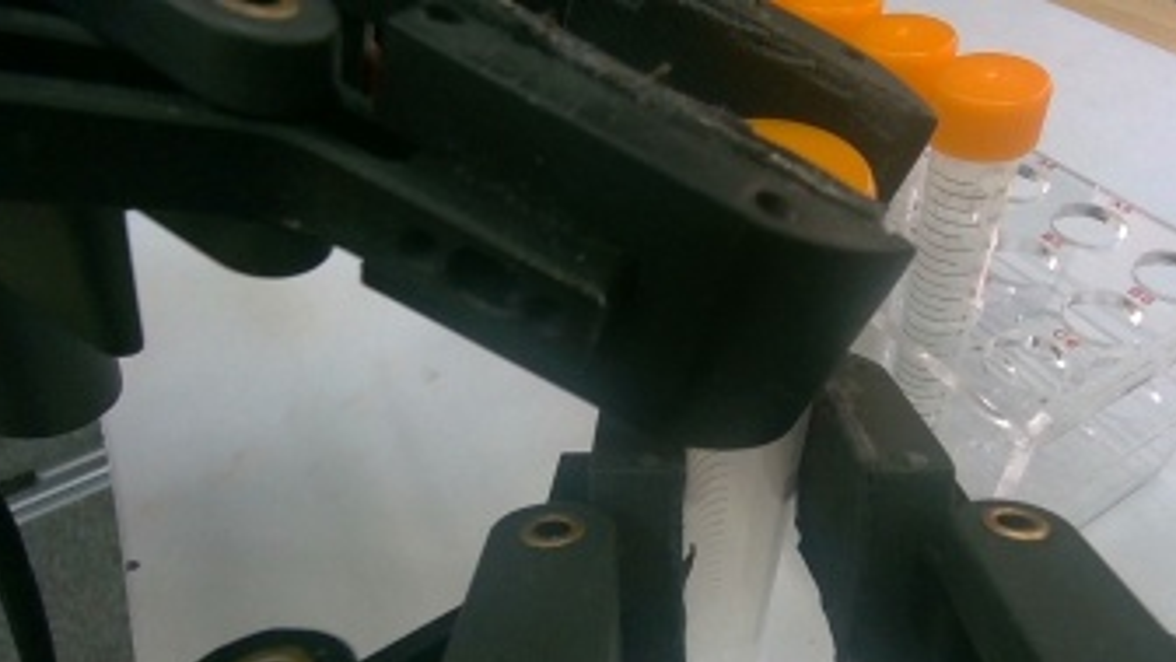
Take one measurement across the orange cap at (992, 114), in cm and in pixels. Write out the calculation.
Physical size: about 1.9 cm
Opposite edges: (992, 54), (992, 159)
Size in pixels = 159 - 54 = 105 px
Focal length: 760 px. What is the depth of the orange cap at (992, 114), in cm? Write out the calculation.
Depth = focal length * physical size / size in pixels = 760 * 1.9 / 105 = 13.8 cm
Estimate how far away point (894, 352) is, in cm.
17.8
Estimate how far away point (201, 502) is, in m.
0.23
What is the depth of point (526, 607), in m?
0.06
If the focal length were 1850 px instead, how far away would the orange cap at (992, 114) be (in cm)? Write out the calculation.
Depth = focal length * physical size / size in pixels = 1850 * 1.9 / 105 = 33.5 cm
